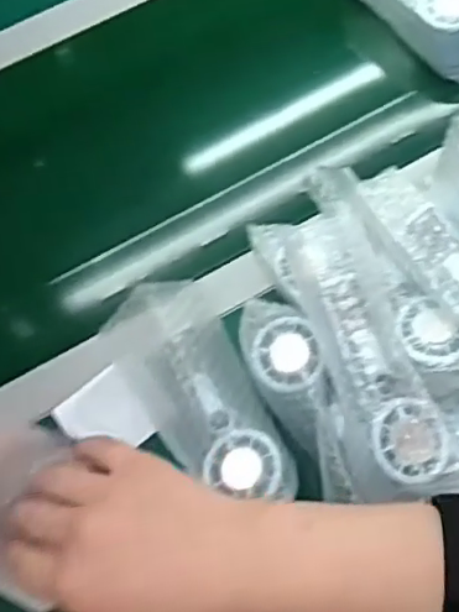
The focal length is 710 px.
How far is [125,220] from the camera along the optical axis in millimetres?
1070

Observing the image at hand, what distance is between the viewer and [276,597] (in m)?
0.326

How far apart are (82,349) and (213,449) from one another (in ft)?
0.488

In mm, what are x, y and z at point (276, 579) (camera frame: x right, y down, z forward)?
(23, 119, 325)

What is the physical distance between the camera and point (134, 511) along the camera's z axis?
1.117 ft

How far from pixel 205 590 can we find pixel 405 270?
26.2cm

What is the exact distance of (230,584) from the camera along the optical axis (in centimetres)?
33.0

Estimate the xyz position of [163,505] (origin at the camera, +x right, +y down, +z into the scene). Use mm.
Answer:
(-27, 88, 337)

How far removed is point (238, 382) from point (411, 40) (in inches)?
14.29

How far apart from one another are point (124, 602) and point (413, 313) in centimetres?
26.4

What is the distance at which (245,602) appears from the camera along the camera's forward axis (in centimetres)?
33.0

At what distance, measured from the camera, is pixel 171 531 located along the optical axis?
1.100ft

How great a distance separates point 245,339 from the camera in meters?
0.552

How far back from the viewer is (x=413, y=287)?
497 millimetres

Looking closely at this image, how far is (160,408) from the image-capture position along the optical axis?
0.585 m

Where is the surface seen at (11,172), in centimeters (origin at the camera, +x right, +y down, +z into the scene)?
(-27.3, -17.5, 94.7)

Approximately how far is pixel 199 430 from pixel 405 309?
0.180m
